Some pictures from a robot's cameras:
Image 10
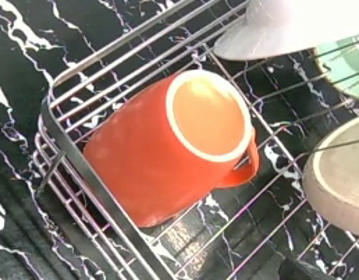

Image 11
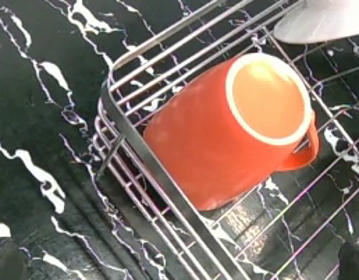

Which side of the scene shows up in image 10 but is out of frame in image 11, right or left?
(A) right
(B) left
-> (A) right
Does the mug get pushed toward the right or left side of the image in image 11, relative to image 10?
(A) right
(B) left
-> (A) right
